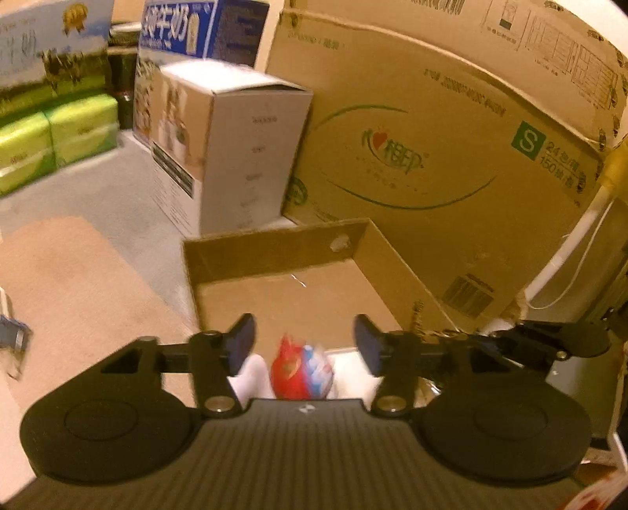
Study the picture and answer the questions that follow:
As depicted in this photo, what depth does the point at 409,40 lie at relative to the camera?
0.218m

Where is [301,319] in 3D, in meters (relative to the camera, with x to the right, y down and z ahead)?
(-0.005, 0.071, 0.286)

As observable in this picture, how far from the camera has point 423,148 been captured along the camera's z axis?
0.263 meters

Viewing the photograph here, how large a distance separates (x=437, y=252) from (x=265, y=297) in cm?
19.4

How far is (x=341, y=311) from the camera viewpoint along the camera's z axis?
1.007 ft

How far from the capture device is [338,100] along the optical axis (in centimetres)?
29.0

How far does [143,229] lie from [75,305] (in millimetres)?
131

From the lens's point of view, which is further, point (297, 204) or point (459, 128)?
point (297, 204)

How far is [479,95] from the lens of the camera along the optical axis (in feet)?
0.680

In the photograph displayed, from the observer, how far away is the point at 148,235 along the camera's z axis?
1.026 feet

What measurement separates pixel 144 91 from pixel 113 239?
0.288 meters

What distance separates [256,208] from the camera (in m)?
0.349

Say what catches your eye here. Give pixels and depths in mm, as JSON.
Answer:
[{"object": "tan mat", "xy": [71, 275], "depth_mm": 237}]

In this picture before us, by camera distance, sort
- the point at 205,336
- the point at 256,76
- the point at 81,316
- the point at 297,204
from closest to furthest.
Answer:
the point at 205,336, the point at 81,316, the point at 256,76, the point at 297,204

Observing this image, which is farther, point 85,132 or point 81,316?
point 85,132

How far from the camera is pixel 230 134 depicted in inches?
9.80

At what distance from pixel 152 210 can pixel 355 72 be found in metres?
0.298

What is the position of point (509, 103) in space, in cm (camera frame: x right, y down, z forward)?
(18.4, -13.1, 19.4)
